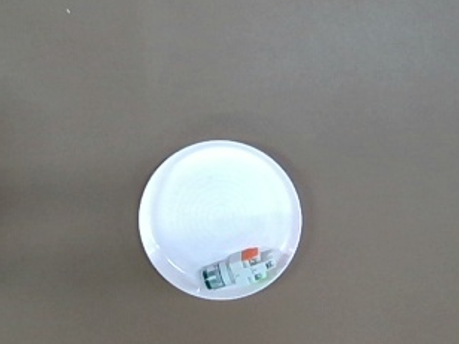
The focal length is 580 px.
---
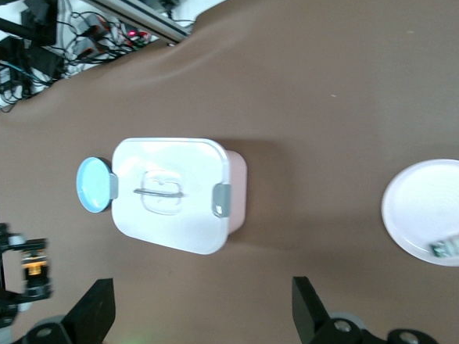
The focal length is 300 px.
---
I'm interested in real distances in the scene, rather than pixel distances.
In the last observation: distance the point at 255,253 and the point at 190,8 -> 65.5 cm
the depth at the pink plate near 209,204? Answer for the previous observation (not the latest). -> 66.9 cm
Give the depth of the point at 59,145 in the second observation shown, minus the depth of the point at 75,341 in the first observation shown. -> 41.4 cm
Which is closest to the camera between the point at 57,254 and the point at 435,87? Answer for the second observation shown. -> the point at 435,87
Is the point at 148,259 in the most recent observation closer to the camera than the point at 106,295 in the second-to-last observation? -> no
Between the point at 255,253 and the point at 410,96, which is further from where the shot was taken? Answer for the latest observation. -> the point at 255,253
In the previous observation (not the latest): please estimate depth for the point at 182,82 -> 65.6 cm
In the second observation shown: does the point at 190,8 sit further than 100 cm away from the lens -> no
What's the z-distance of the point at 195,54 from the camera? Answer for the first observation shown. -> 65.0 cm
